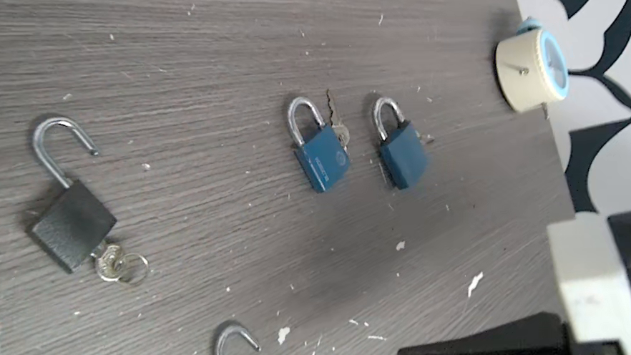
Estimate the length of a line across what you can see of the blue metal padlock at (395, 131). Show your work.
Actual size ≈ 7.5 cm
Edges: (384, 97), (412, 185)
Apparent size = √((412 - 384)² + (185 - 97)²) = 92 px
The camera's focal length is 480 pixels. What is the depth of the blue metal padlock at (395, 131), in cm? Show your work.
Distance = focal length · actual size / apparent size = 480 · 7.5 / 92 = 39.1 cm
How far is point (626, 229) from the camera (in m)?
0.166
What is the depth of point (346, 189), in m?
0.369
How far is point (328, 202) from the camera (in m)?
0.353
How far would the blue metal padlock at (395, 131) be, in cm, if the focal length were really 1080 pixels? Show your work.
Distance = focal length · actual size / apparent size = 1080 · 7.5 / 92 = 88.0 cm
